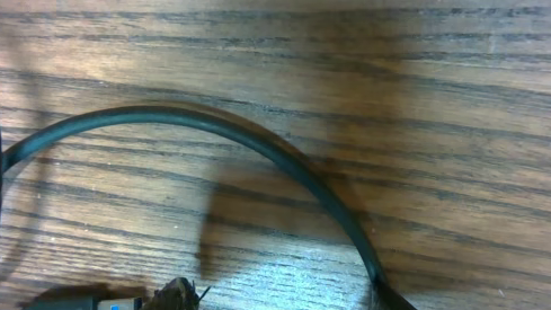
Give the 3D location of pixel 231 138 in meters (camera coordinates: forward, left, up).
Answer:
(0.090, 0.011, 0.004)

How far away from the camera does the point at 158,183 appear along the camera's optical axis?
98 millimetres

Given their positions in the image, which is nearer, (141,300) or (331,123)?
(331,123)

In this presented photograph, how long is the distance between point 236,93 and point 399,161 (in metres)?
0.042

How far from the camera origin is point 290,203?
93 mm

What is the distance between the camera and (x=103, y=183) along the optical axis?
0.101 meters

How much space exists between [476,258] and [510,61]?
4.8 centimetres

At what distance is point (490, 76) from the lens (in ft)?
0.251

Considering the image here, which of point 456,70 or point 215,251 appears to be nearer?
point 456,70

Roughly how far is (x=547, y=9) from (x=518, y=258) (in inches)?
2.27

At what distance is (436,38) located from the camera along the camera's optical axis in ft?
0.250

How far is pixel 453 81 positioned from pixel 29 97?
10.4cm

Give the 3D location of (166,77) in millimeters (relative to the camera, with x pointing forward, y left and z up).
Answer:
(89, 26, 19)

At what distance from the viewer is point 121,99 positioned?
0.092m

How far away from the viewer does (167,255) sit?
0.105 metres

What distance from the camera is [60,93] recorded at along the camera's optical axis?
3.73 inches

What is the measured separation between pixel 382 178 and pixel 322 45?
0.034 metres

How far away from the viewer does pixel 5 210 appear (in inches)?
4.30

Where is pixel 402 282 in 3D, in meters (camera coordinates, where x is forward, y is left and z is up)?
(0.095, -0.034, -0.034)

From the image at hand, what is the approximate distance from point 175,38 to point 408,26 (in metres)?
0.052
